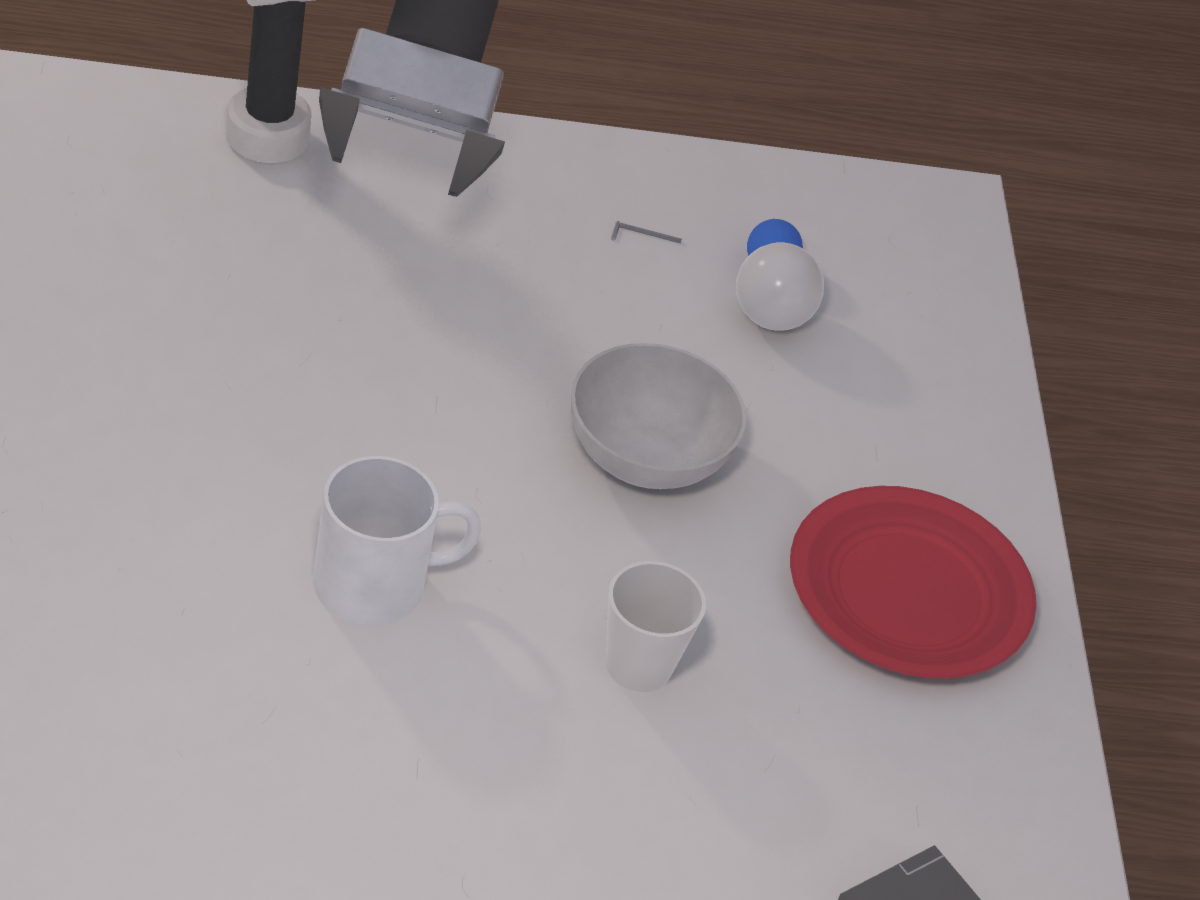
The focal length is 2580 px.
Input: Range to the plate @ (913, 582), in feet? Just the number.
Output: 6.4
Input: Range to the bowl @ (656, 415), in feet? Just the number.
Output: 6.7
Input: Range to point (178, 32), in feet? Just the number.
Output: 10.9
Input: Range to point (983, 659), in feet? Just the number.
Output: 6.2
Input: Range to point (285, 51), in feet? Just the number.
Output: 6.9
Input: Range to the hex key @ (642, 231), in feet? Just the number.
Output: 7.2
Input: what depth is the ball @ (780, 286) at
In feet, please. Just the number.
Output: 6.8
